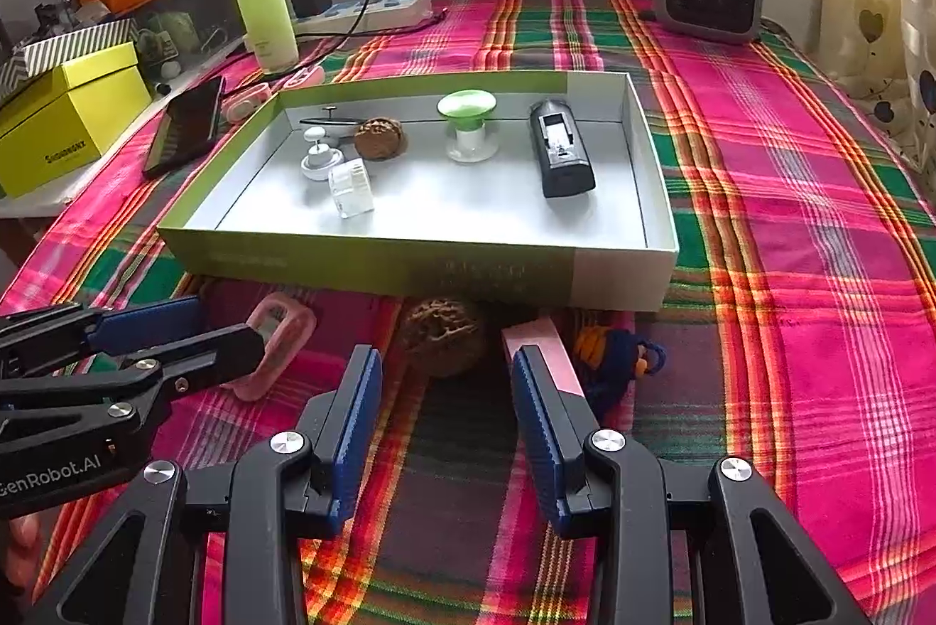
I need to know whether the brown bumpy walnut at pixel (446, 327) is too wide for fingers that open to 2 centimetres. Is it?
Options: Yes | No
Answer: Yes
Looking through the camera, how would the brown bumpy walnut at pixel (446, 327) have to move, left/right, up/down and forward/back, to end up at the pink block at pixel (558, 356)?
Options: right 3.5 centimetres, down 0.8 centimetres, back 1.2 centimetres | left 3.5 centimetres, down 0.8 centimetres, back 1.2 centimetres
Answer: right 3.5 centimetres, down 0.8 centimetres, back 1.2 centimetres
